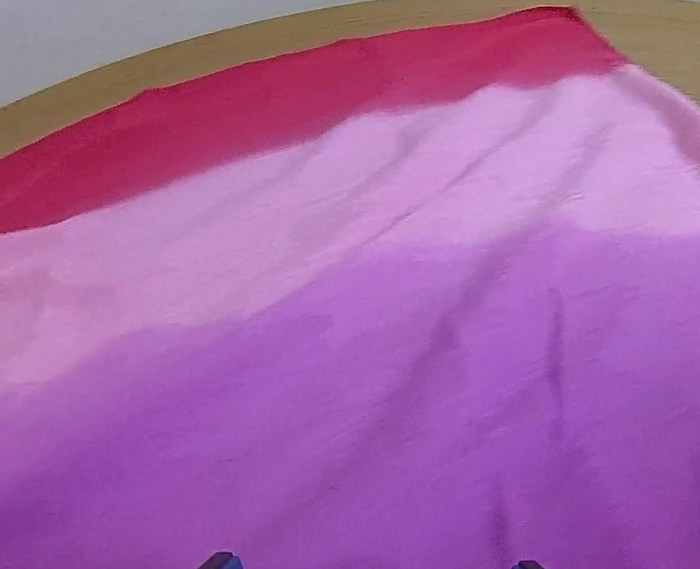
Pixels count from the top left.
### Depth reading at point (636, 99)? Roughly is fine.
38 cm

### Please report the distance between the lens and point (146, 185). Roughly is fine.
36 cm

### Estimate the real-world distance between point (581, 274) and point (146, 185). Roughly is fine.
26 cm

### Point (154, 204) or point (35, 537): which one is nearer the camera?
point (35, 537)

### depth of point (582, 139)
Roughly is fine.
34 cm

